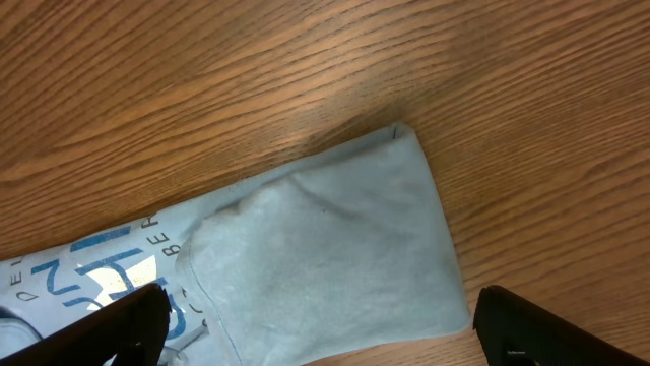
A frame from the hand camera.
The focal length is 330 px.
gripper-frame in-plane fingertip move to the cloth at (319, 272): Left 0.2 cm / down 7.7 cm.
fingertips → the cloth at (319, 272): 13.0 cm.
